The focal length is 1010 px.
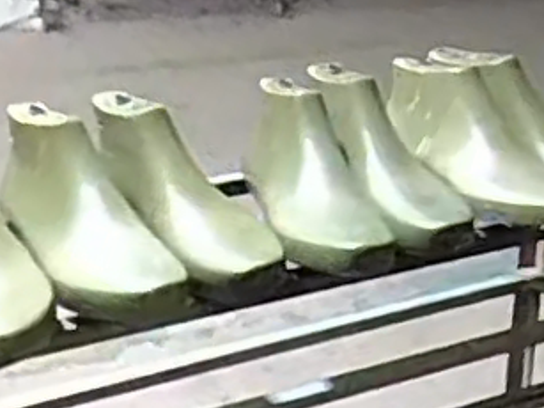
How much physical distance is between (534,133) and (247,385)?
17.22 inches

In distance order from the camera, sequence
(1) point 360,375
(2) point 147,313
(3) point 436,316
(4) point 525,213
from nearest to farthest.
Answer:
1. (2) point 147,313
2. (4) point 525,213
3. (1) point 360,375
4. (3) point 436,316

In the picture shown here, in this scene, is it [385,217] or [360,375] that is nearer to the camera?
[385,217]

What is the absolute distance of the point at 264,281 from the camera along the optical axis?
0.813 meters

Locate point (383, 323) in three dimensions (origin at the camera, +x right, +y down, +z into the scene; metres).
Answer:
(0.134, 0.143, 1.203)

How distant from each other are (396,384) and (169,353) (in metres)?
0.252

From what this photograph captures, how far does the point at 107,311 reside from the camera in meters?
0.790

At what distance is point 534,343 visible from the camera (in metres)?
1.180

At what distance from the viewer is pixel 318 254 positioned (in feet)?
2.717

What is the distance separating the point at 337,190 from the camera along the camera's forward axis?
876mm

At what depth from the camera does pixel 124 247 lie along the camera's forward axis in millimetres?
812

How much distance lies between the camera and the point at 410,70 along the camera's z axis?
1.032 metres

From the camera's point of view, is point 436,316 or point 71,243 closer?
point 71,243

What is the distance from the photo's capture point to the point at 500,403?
3.411ft

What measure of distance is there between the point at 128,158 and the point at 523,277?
0.591m

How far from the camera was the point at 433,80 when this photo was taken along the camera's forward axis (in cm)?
100.8

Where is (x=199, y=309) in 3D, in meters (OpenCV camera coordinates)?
(-0.059, 0.085, 0.823)

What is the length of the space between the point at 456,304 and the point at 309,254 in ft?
1.470

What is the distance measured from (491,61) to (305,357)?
405mm

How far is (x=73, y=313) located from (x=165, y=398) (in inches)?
13.55

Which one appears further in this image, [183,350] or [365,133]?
[183,350]

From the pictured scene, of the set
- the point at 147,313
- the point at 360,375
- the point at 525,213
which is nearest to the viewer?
the point at 147,313

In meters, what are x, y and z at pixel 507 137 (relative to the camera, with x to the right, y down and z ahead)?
(0.225, -0.064, 0.952)
